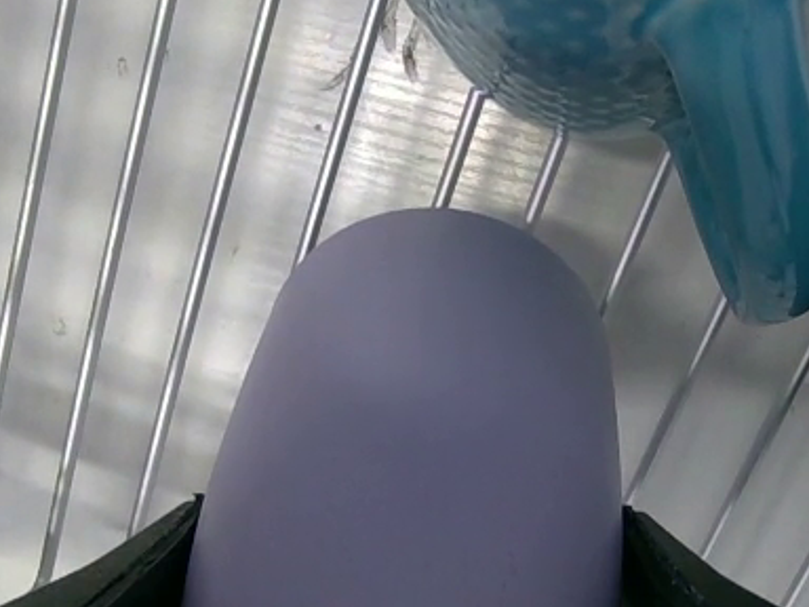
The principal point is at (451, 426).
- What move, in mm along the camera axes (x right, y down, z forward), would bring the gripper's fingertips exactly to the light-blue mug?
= 23, -64, -58
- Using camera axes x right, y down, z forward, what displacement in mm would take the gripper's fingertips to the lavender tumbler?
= -1, -3, -48
